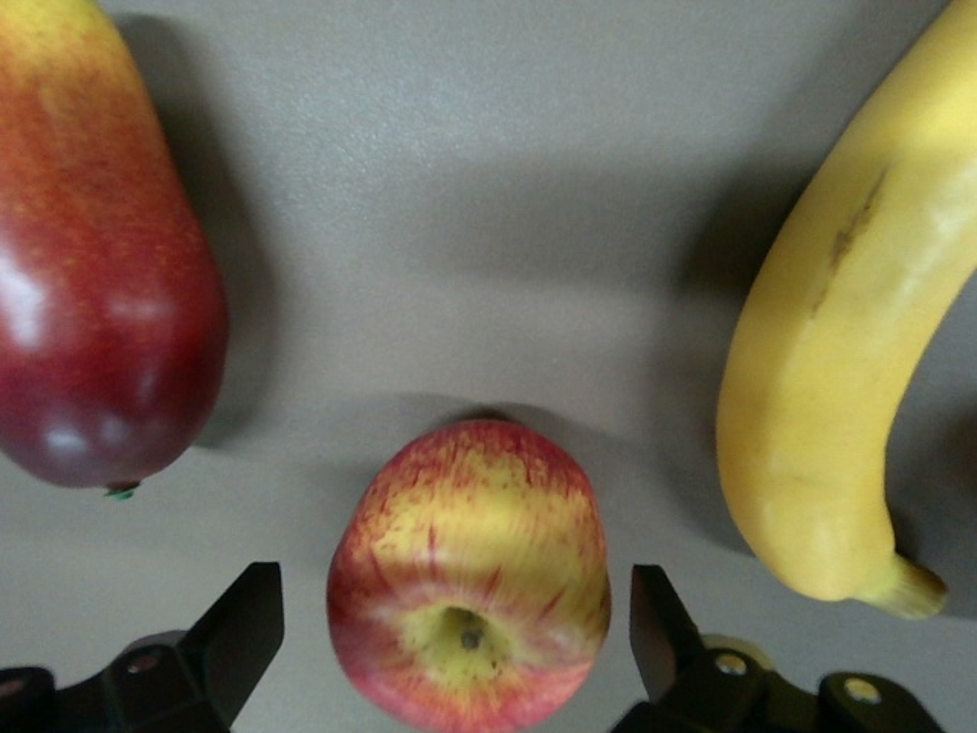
[request] To push the banana away from the apple, should I put my hand on the right or left side of the banana, as seen from the camera?
[reply] Left
[request] Rotate the picture so its right edge becomes the top. Is the banana now above or below the apple?
[reply] Above
